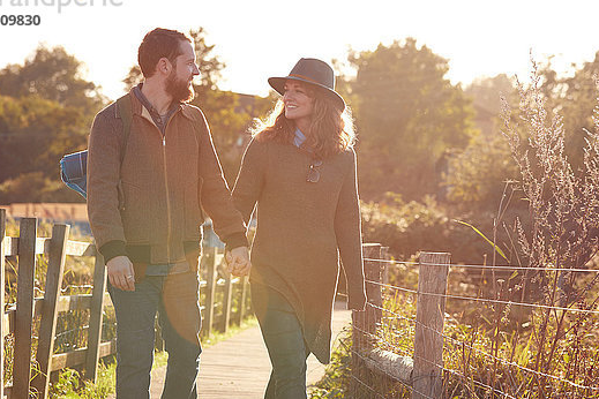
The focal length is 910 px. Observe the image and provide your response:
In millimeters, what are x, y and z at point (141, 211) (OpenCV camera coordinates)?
(-668, 51, 3859)

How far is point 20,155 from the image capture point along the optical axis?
177 ft

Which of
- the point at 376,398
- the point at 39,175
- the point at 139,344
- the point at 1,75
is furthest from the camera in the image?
the point at 1,75

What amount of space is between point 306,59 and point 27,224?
2097mm

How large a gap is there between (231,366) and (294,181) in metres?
4.97

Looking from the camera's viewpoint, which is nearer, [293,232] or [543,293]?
[293,232]

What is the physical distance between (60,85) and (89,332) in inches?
2883

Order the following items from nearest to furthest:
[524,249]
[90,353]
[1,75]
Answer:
[524,249] → [90,353] → [1,75]

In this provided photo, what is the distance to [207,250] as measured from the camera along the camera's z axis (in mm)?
11743

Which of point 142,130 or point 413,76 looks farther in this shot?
point 413,76

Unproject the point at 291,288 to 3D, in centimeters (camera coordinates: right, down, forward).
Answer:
(-4, 40, 414)

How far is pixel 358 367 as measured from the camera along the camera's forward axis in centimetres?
605

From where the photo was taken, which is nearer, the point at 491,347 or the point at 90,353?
the point at 491,347

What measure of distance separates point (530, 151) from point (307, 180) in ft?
43.9

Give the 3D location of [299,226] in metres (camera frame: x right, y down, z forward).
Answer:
(0.00, 0.12, 4.18)

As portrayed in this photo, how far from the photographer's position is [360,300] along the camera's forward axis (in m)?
4.54

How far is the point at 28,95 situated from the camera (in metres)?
71.2

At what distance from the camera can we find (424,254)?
4.95 meters

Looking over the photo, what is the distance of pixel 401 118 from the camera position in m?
50.2

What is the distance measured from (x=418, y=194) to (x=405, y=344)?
39839 millimetres

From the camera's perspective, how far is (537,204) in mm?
4721

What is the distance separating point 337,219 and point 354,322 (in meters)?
1.95

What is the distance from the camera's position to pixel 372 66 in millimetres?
51771
